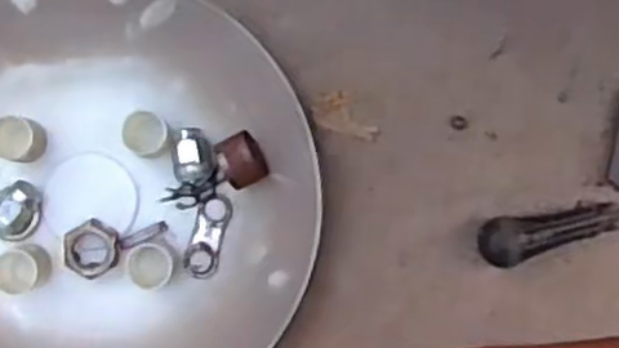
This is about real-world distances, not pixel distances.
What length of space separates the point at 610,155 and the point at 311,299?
18.5cm

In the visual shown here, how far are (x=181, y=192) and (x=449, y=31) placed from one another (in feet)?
0.58

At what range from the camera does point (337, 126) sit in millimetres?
530

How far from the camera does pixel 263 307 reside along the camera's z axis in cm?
51.1

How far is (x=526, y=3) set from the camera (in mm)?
540

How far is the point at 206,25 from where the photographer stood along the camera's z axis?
503 millimetres

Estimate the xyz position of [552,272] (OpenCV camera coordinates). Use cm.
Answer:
(13.4, 5.5, 54.4)

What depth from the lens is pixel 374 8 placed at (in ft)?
1.74

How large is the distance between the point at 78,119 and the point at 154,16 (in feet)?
0.24

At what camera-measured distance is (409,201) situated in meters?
0.54

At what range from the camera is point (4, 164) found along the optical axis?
19.88 inches

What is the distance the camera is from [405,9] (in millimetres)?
533

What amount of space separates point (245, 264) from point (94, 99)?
0.13 m

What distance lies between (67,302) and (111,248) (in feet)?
0.13

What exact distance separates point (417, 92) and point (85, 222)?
0.655 ft

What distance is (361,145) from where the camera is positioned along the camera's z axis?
53.1 cm

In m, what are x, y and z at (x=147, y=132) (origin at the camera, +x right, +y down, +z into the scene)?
(-0.086, -0.022, 0.488)

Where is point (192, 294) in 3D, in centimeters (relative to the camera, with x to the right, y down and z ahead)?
(-6.6, 6.7, 51.7)
